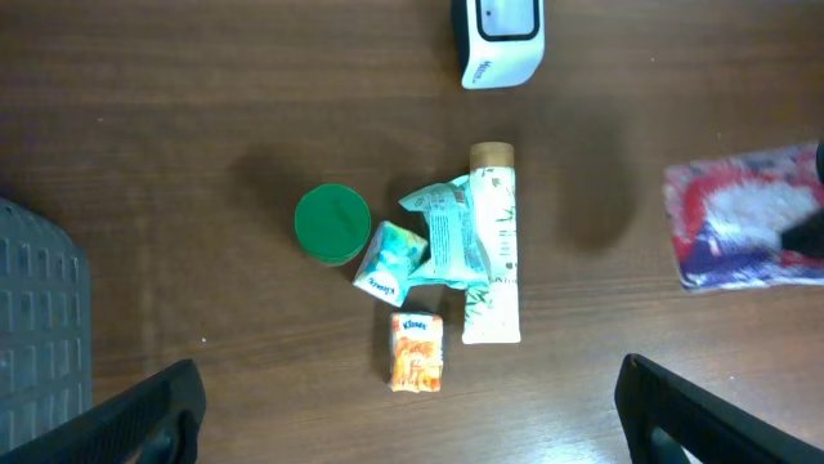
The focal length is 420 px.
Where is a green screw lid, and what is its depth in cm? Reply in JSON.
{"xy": [332, 218], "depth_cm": 36.2}
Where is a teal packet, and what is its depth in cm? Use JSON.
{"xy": [395, 250], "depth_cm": 41.9}
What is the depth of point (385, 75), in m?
0.48
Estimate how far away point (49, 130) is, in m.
0.40
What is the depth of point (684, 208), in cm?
40.0
